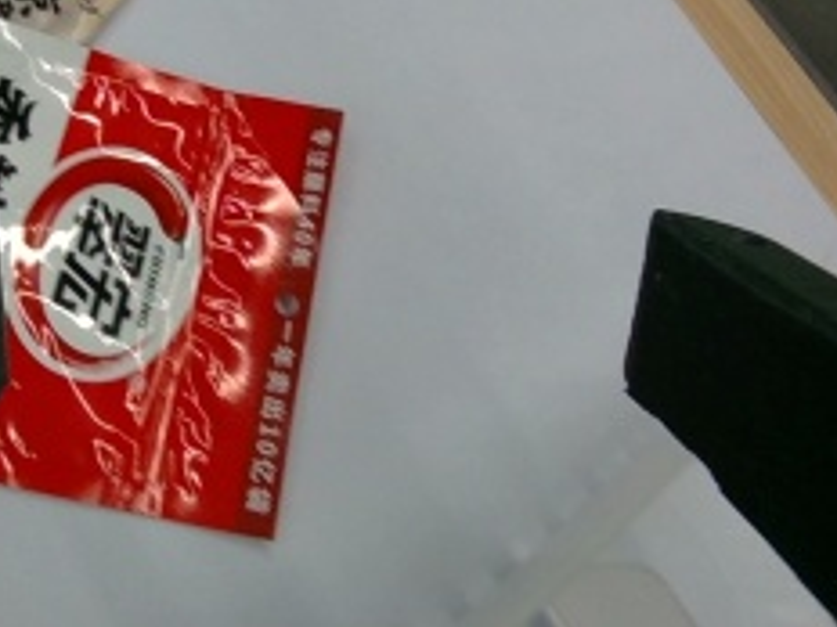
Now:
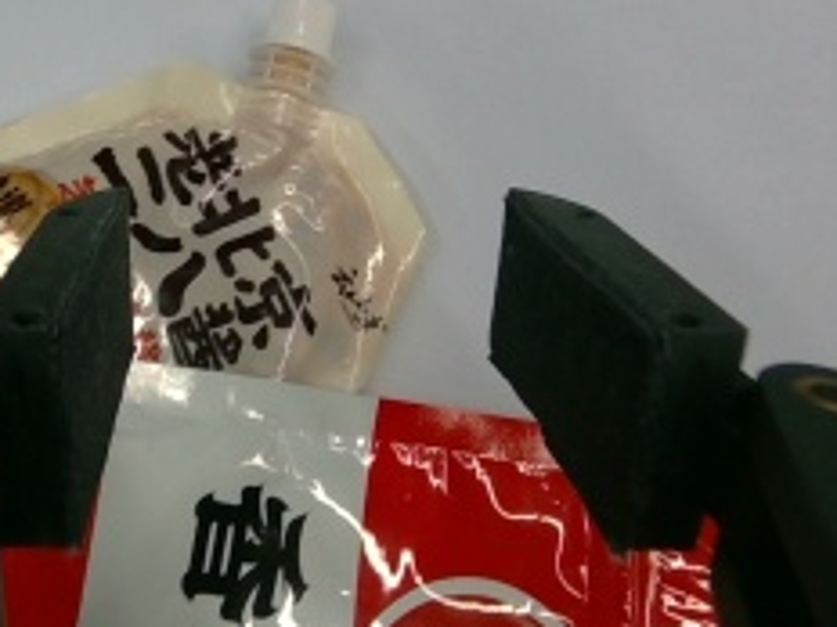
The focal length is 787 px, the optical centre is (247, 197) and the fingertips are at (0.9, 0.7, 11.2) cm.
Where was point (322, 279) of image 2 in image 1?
out of view
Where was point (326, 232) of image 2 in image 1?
out of view
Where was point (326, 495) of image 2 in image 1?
[53, 89]
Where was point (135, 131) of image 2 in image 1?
out of view
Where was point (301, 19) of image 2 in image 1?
out of view
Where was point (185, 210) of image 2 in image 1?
out of view
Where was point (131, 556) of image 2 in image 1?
out of view
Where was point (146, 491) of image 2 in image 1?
out of view
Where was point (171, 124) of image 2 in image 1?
out of view
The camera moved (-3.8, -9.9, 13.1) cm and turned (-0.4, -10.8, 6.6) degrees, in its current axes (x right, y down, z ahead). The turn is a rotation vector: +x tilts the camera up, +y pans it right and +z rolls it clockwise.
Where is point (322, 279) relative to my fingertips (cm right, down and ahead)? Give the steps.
In image 1: out of view, so can't triangulate
Depth: about 18.5 cm
Right of the camera = (x - centre x) * depth / focal length = (322 - 247) * 18.5 / 787 = 1.8 cm
Down from the camera = (y - centre y) * depth / focal length = (279 - 197) * 18.5 / 787 = 1.9 cm
From the fingertips = (right, down, depth) - fingertips = (1.8, 1.9, 18.5) - (0.9, 0.7, 11.2) = (0.9, 1.2, 7.3) cm
Between the fingers? no
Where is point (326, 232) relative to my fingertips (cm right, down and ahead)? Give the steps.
In image 1: out of view, so can't triangulate
Depth: about 18.9 cm
Right of the camera = (x - centre x) * depth / focal length = (326 - 247) * 18.9 / 787 = 1.9 cm
Down from the camera = (y - centre y) * depth / focal length = (232 - 197) * 18.9 / 787 = 0.8 cm
From the fingertips = (right, down, depth) - fingertips = (1.9, 0.8, 18.9) - (0.9, 0.7, 11.2) = (1.0, 0.1, 7.7) cm
Between the fingers? no
